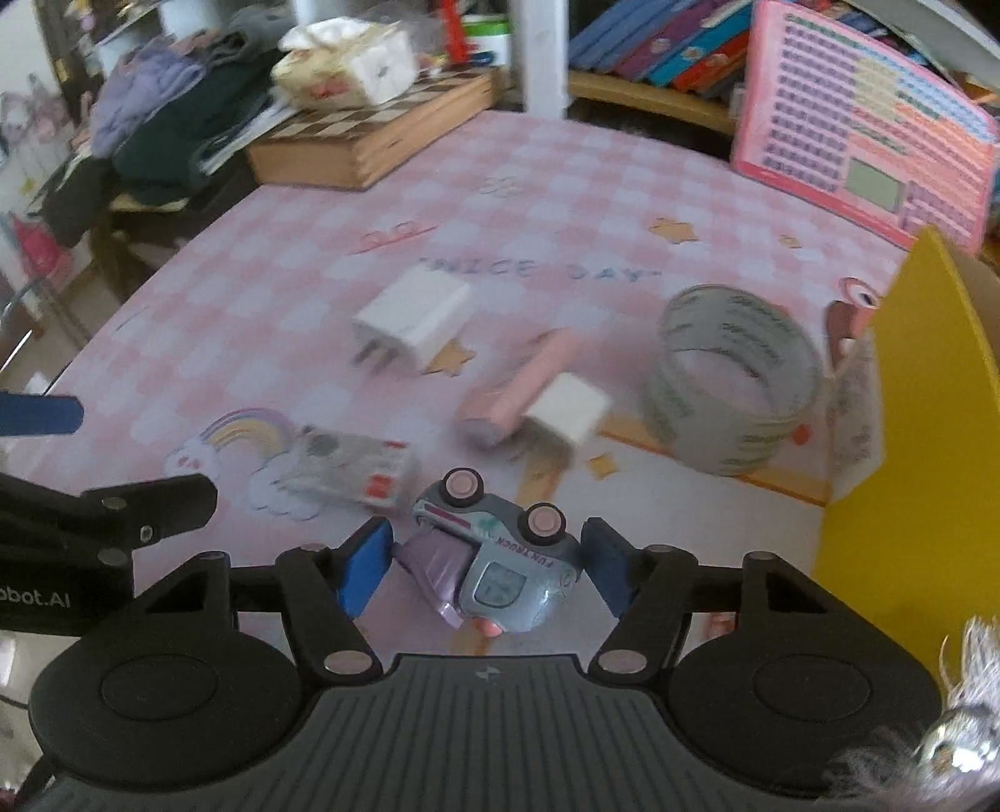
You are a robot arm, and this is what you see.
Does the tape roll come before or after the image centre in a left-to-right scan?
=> after
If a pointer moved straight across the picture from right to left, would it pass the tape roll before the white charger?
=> yes
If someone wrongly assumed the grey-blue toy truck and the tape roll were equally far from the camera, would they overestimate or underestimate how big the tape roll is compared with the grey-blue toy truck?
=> underestimate
